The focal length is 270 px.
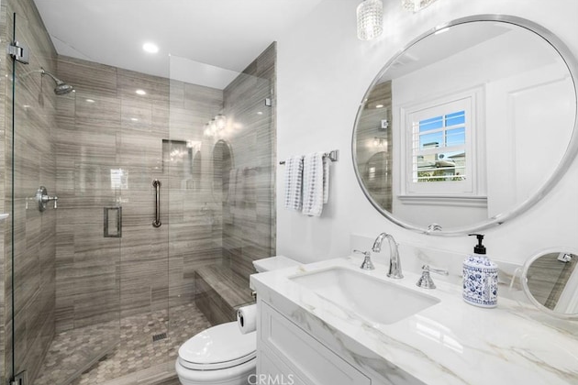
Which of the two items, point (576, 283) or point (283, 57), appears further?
point (283, 57)

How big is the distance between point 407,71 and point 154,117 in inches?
97.6

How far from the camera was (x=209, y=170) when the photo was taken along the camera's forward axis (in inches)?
80.7

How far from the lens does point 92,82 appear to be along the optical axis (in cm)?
246

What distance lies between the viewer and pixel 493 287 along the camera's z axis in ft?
2.65

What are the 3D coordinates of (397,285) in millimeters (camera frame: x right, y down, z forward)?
(417, 357, 1031)

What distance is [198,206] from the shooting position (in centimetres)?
206

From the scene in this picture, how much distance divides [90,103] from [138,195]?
90cm

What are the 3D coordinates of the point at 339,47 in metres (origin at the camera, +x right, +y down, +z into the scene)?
(0.30, -0.85, 1.57)

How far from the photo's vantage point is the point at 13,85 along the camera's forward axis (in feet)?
4.42

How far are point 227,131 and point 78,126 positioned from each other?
4.03 ft

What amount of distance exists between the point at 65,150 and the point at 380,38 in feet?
7.80

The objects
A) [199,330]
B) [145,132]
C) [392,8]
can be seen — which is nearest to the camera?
[392,8]

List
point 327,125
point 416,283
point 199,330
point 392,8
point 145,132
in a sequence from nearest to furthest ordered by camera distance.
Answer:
1. point 416,283
2. point 392,8
3. point 327,125
4. point 199,330
5. point 145,132

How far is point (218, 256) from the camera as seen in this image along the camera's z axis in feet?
7.13

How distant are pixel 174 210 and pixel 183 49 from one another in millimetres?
1377

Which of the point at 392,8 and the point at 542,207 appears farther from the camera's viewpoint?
the point at 392,8

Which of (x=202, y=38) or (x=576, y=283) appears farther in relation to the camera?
(x=202, y=38)

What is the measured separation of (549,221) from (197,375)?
5.07 feet

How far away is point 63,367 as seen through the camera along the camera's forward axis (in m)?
1.77

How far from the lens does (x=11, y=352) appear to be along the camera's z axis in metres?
1.36

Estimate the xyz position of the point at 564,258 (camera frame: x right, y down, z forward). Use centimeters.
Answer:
(77, 19, 75)

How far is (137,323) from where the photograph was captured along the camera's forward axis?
2.51m
